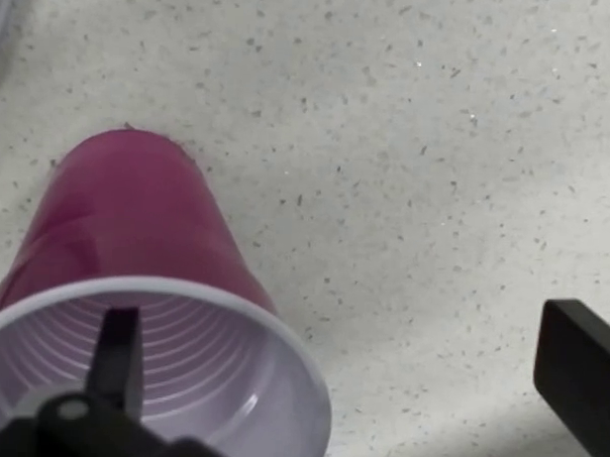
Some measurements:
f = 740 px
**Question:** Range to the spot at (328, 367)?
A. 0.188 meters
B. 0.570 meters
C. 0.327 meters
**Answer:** C.

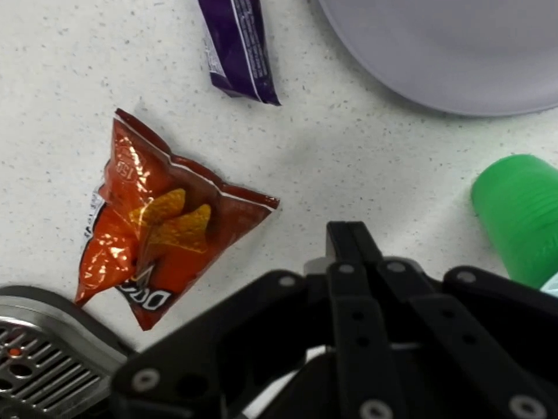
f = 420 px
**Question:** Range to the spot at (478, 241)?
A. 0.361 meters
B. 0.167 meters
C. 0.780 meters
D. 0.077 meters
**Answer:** A.

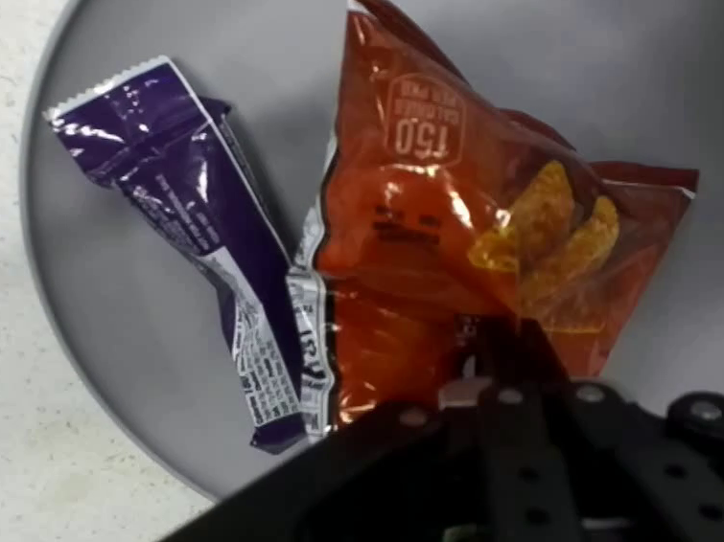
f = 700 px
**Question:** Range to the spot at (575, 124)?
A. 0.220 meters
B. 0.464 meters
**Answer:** A.

